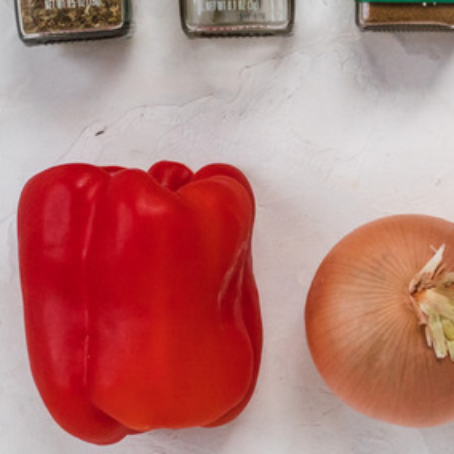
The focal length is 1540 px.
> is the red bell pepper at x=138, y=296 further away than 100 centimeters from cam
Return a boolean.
false
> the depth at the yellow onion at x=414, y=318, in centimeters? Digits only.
56.0
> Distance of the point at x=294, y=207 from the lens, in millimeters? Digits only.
619
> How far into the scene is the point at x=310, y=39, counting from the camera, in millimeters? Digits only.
615
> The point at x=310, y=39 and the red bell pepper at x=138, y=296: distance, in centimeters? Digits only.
12.4
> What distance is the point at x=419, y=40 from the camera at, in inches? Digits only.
24.3
